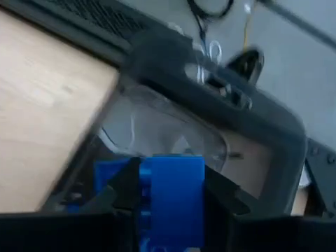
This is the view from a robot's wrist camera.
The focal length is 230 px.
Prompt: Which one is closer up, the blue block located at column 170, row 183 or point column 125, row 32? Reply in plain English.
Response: That would be the blue block located at column 170, row 183.

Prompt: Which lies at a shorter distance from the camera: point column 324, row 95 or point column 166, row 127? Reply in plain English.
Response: Point column 166, row 127, it seems.

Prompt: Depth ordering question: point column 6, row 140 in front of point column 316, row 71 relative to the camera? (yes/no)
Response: Yes.

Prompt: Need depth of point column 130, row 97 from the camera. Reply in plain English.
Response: Around 21.0 cm.

